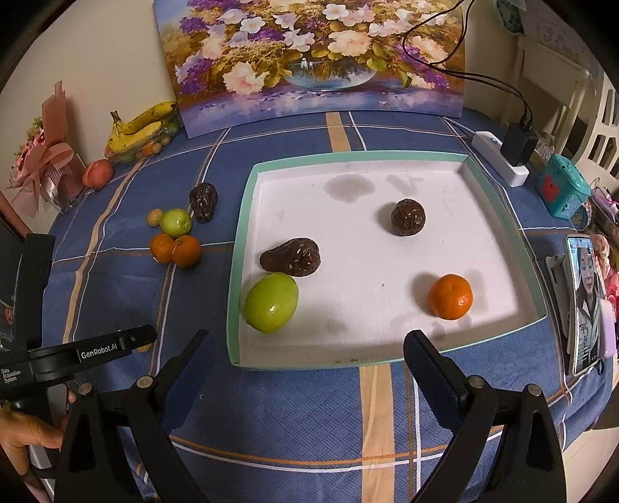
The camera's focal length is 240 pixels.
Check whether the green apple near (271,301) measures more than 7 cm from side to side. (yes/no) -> No.
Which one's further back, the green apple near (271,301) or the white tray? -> The white tray.
